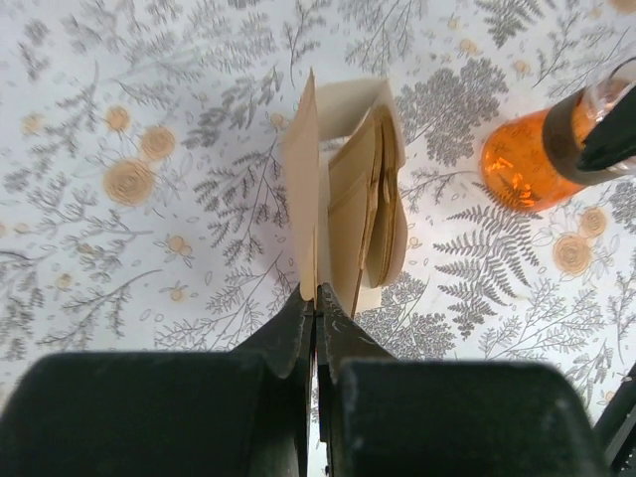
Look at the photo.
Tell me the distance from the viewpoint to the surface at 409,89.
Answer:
36.5 cm
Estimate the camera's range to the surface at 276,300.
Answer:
33.0 cm
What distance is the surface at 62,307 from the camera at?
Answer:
30.8 cm
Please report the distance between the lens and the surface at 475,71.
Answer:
37.6 cm
